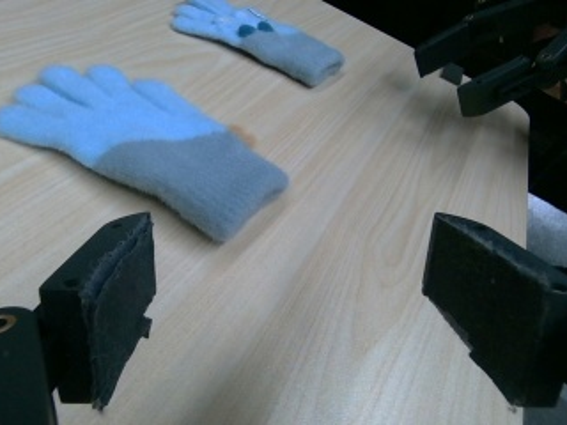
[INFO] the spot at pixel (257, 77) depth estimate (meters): 0.268
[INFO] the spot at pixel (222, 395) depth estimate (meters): 0.125
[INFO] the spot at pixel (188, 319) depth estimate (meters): 0.138
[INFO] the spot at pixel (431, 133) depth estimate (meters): 0.294
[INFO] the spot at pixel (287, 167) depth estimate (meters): 0.214
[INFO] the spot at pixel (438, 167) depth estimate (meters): 0.265
